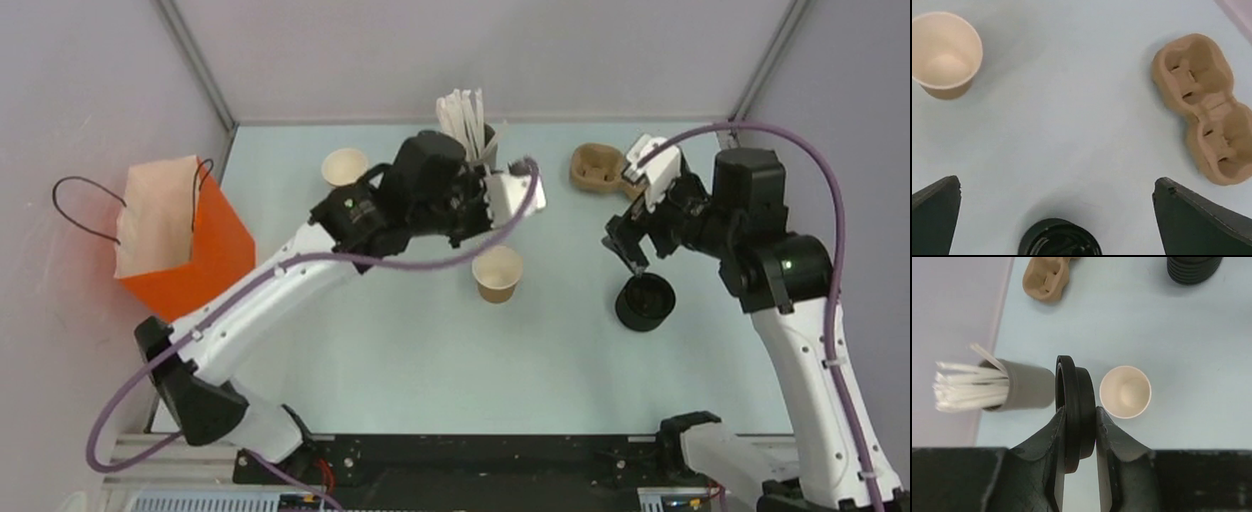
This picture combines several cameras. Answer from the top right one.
From the tips of the fingers, how far is it to the brown pulp cup carrier at <1210, 108>? Answer: About 38.4 centimeters
